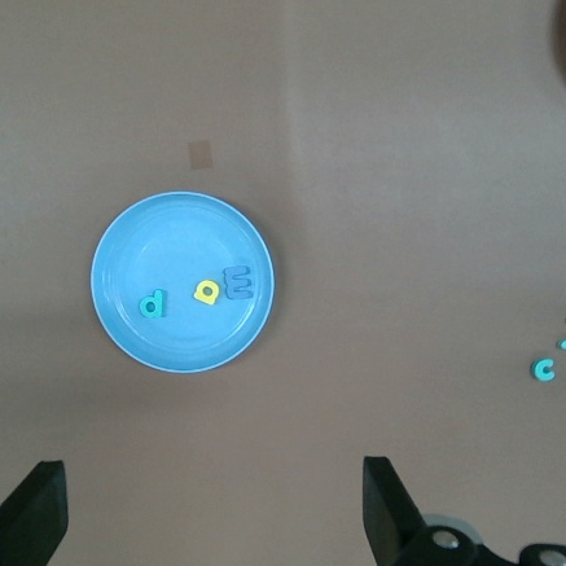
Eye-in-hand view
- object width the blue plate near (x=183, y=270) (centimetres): 19.8
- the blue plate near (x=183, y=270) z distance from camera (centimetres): 56.3
